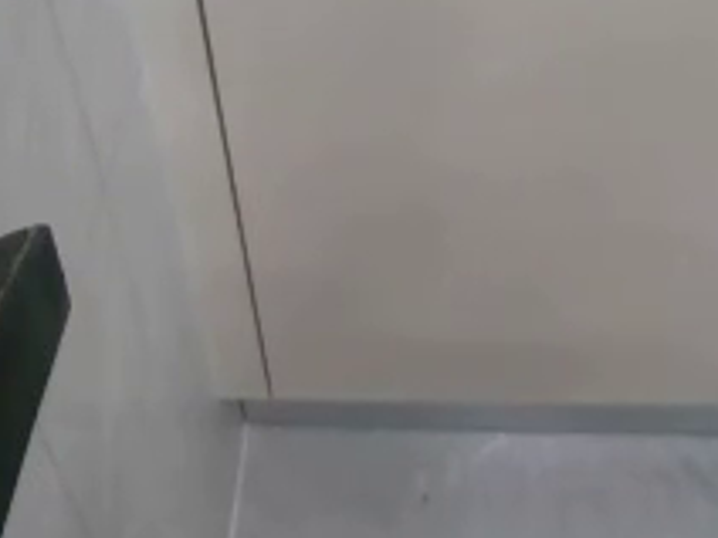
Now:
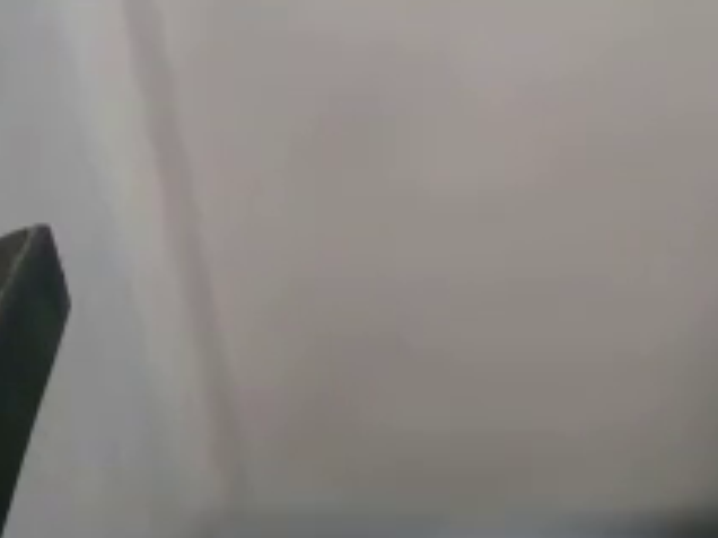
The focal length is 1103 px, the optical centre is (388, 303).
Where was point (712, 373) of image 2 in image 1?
out of view
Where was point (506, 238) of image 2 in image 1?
[549, 118]
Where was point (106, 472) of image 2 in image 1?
[133, 352]
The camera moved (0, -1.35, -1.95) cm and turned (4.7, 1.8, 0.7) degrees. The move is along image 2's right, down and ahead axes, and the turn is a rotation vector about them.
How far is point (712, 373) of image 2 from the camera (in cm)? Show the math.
Match in image 1: out of view, so can't triangulate
Estimated depth ≈ 67.3 cm
